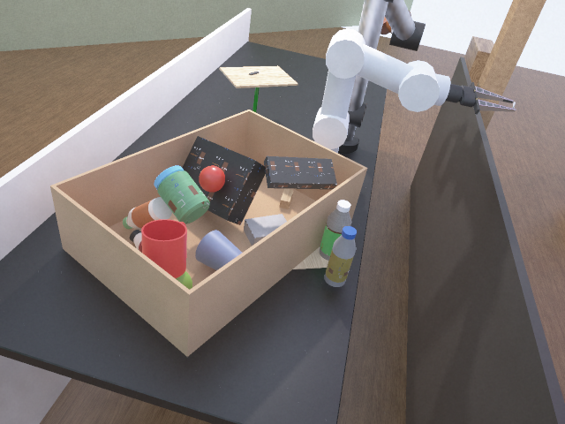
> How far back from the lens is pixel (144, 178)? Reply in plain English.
Its depth is about 42.8in.
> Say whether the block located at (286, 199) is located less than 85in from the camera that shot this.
Yes.
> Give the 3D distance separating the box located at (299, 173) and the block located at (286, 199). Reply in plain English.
approx 5.5in
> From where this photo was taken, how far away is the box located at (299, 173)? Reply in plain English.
About 43.3in from the camera.
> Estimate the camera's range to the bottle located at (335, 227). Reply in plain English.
That's 40.7in.
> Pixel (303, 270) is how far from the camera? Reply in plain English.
It's about 41.5in away.
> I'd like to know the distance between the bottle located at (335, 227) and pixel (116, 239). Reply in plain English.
My estimate is 18.7in.
